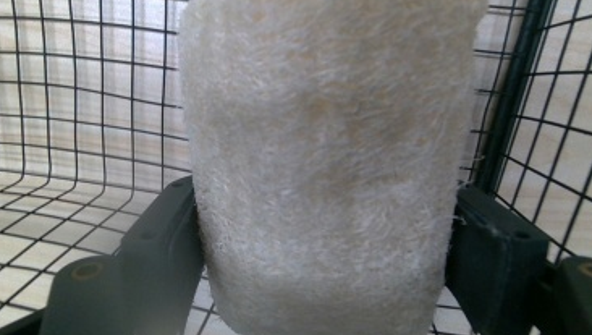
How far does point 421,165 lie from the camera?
0.207 feet

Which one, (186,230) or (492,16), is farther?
(492,16)

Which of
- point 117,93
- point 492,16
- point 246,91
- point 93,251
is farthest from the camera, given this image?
point 93,251

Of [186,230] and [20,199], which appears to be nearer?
[186,230]

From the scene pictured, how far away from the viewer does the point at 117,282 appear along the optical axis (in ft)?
0.198

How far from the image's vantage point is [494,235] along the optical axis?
7.1 cm

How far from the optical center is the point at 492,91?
0.119 meters

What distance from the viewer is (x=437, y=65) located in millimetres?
57

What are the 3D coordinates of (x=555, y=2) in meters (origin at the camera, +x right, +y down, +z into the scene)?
(0.078, -0.050, 0.110)

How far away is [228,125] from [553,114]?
11.4 centimetres

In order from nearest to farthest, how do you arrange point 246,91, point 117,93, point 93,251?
point 246,91 < point 117,93 < point 93,251

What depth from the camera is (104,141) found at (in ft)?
0.476

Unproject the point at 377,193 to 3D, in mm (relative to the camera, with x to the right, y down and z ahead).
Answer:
(15, 5, 64)

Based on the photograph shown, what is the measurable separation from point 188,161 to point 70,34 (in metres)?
0.067

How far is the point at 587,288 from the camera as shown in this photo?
60 mm

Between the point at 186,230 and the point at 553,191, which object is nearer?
the point at 186,230

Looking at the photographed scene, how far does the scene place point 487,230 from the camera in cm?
7.3

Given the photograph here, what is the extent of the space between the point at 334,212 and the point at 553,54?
0.102m

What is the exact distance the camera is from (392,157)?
61 millimetres

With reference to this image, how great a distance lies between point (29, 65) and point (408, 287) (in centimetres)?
16.4

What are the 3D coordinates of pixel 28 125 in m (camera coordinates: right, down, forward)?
(-0.117, -0.018, 0.149)

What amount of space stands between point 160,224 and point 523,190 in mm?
122

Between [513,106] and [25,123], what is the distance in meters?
0.193
